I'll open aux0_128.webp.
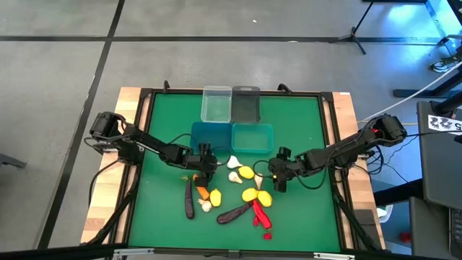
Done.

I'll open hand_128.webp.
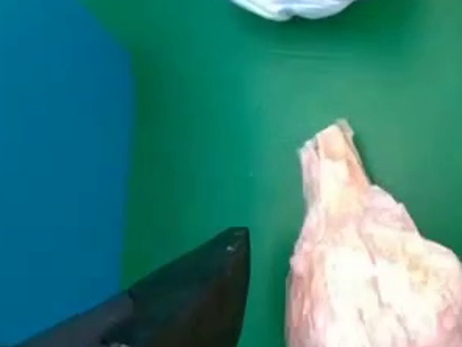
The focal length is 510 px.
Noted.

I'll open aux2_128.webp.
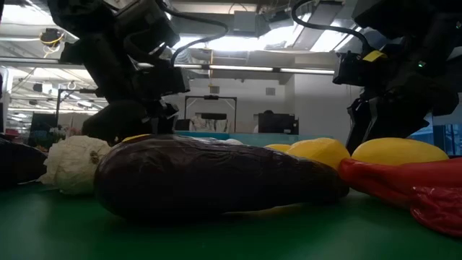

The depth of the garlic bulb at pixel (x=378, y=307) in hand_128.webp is 8.6 cm.
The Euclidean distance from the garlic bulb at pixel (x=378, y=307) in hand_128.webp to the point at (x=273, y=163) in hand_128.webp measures 5.2 cm.
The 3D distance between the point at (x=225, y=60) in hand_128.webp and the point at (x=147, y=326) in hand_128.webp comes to 8.8 cm.
